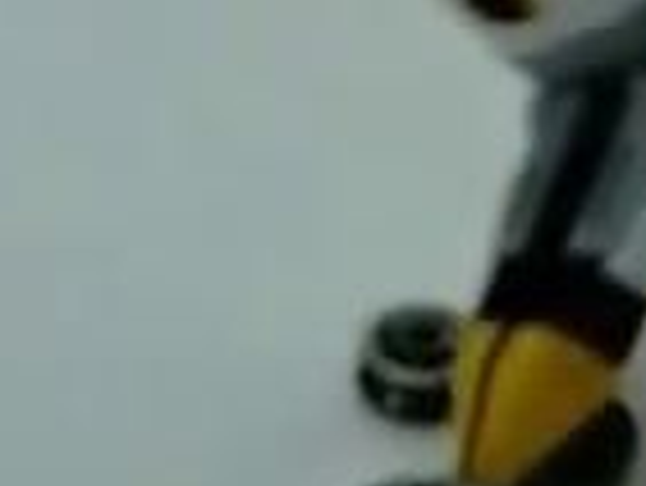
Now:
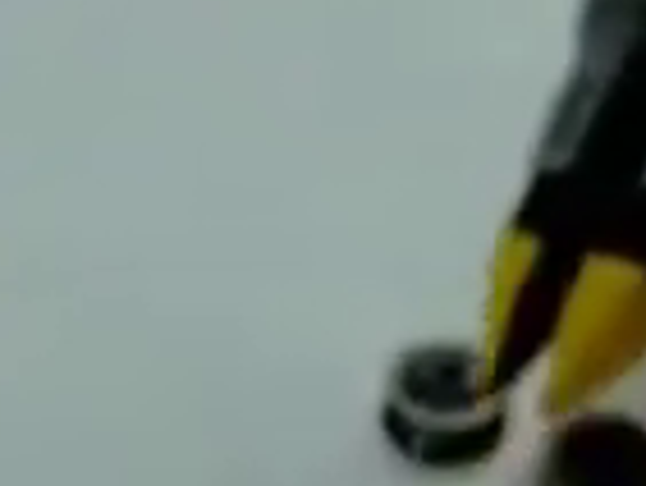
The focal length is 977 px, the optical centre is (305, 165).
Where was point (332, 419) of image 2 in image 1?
[304, 377]
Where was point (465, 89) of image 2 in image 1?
[455, 75]
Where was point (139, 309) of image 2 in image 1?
[125, 264]
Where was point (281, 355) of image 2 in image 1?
[262, 313]
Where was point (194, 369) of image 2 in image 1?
[176, 322]
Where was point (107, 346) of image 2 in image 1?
[92, 297]
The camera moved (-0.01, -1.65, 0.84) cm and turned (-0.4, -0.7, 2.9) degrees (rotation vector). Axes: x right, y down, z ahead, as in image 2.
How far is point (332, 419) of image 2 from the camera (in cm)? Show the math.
Match in image 1: (304, 377)
Lens distortion: too large to triangulate
Depth by eye ≈ 32.6 cm
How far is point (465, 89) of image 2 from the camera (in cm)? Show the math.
Match in image 1: (455, 75)
Lens distortion: small
Corrected for the turn = (455, 75) rotated by (0.4, 0.7, -2.9) degrees = (462, 60)
Parallax in y = 60 - 89 = -29 px
Pixels from centre = 60 - 165 = -105 px
Depth = (focal length * move down - pixels from centre * move ahead) / parallax = (977 * (-1.65) - (-105) * 0.84) / (-29) = (-1612.05 - (-88.2)) / (-29) = -1523.85 / (-29) = 52.5 cm
